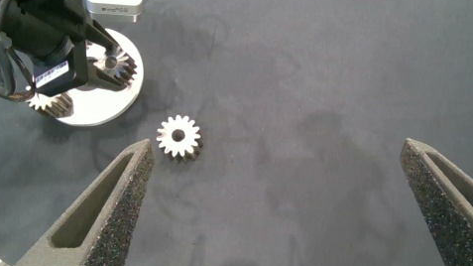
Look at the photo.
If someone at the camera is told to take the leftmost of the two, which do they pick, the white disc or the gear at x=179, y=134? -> The white disc
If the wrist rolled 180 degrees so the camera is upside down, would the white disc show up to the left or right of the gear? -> Right
